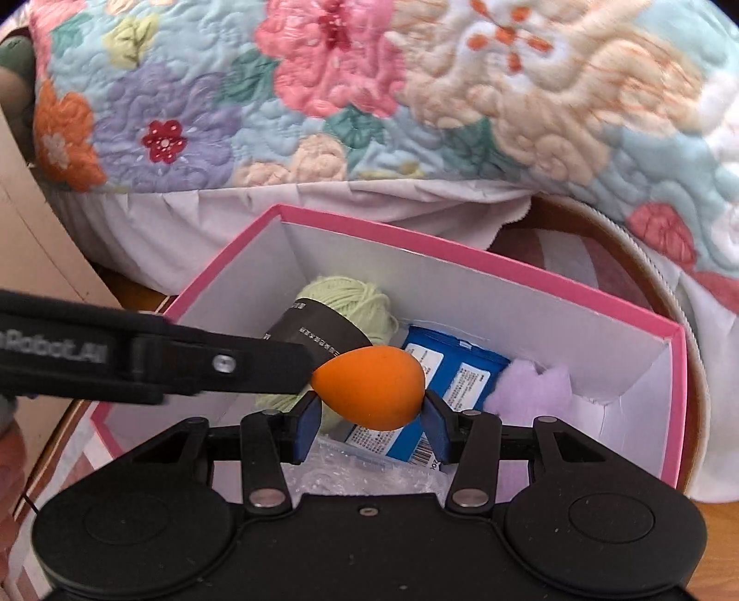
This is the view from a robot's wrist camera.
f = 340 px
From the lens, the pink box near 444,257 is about 0.19 meters away.
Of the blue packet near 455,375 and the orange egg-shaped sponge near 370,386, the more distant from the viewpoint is the blue packet.
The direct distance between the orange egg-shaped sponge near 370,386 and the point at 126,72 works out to 0.32 meters.
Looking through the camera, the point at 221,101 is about 0.23 meters away.
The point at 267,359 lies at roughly 0.10 meters from the camera.
